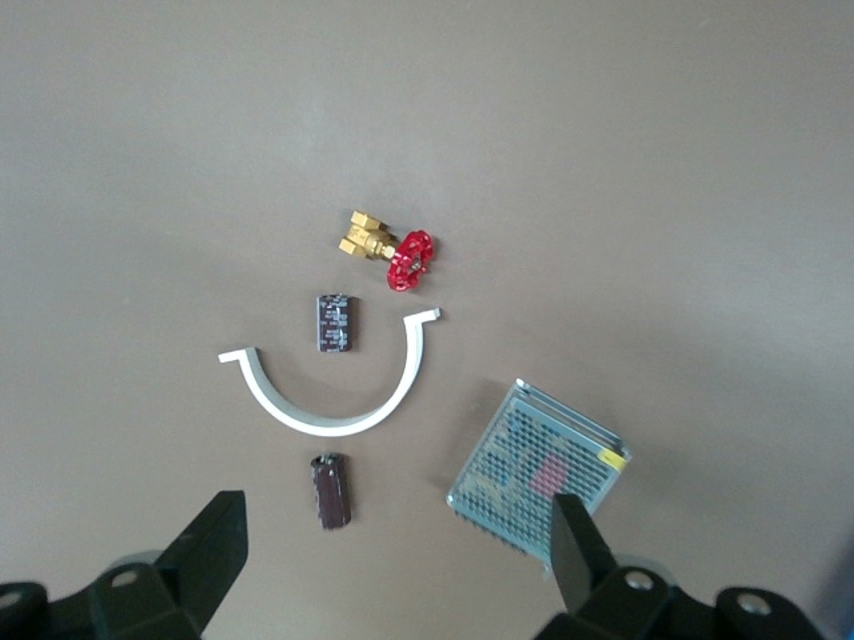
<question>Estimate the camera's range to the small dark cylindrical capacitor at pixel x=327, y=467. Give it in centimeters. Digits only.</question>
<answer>46.0</answer>
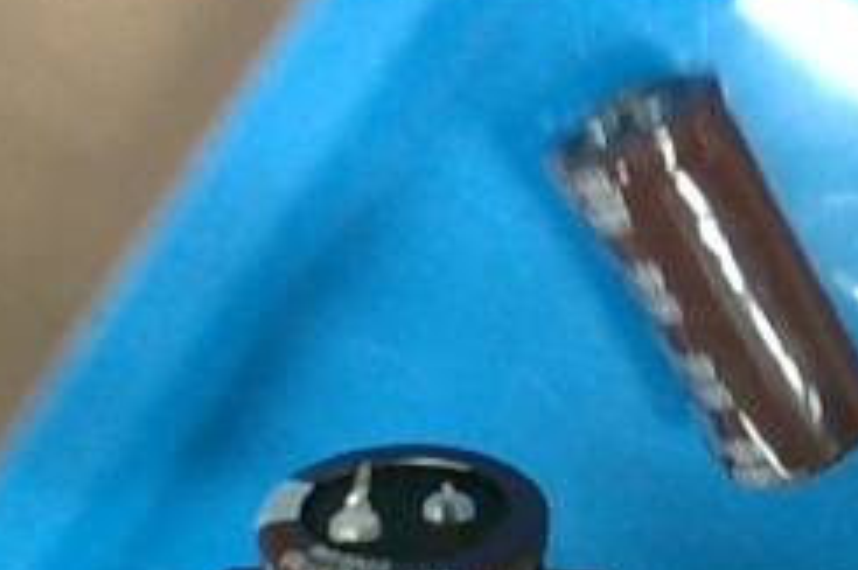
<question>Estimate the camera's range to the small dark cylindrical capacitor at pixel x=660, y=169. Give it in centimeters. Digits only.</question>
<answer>19.5</answer>
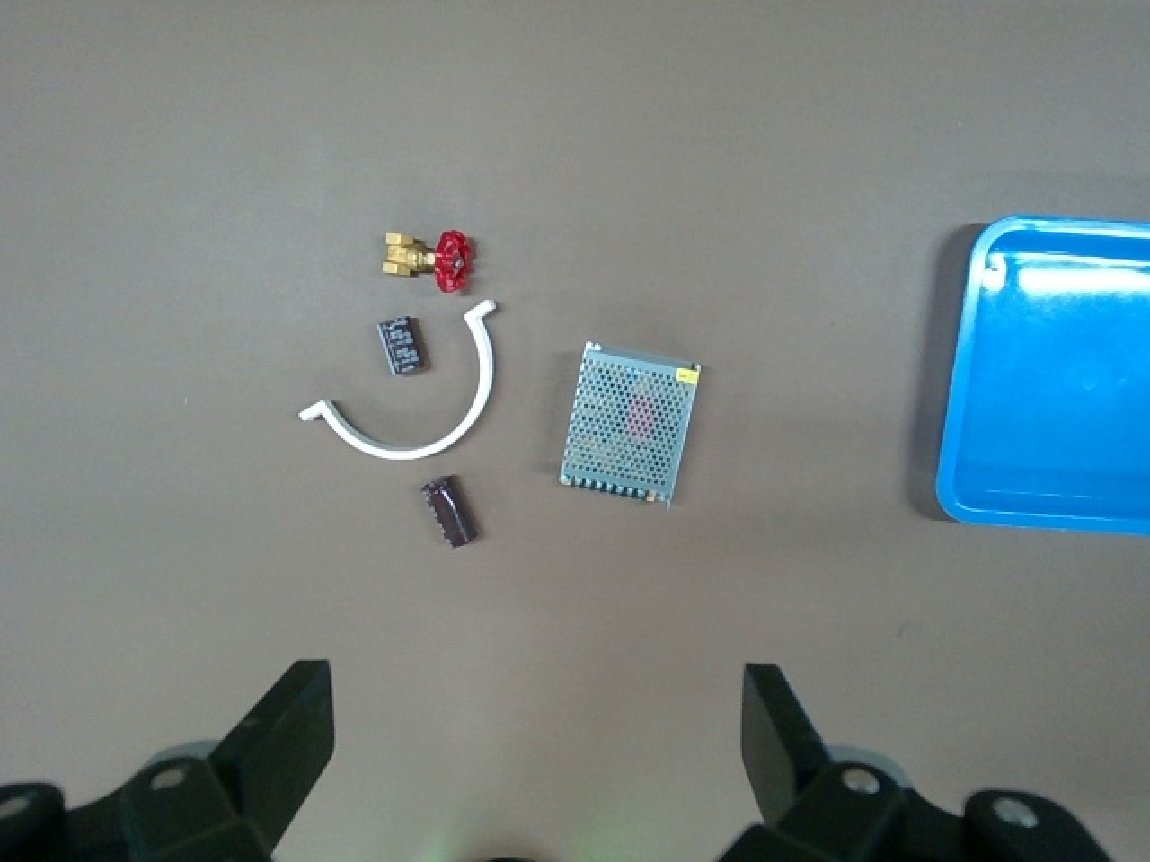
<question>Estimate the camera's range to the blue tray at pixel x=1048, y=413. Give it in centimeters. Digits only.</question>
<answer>62.5</answer>
